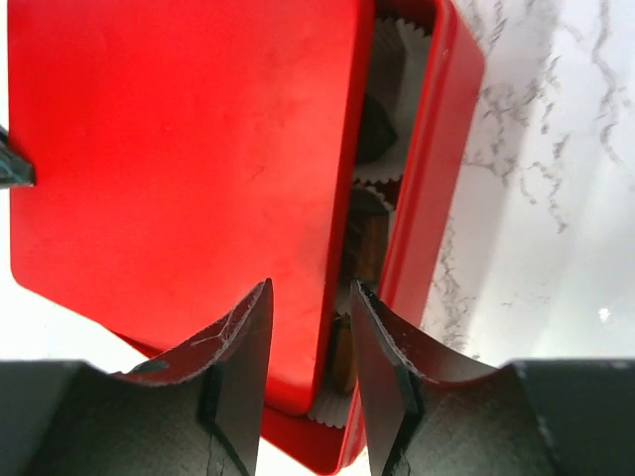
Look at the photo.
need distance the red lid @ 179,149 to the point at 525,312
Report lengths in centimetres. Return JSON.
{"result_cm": 18.2}
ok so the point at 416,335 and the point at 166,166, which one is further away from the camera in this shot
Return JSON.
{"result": "point at 166,166"}
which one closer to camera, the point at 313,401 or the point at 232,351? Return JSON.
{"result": "point at 232,351"}
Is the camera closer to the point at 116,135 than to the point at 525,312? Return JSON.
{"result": false}
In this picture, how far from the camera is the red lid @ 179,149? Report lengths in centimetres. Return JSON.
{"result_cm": 19.3}
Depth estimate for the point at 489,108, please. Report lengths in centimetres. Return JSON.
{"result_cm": 17.5}
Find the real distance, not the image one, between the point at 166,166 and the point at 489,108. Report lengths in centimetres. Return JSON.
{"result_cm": 16.0}
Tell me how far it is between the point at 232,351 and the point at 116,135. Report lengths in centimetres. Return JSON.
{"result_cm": 17.9}
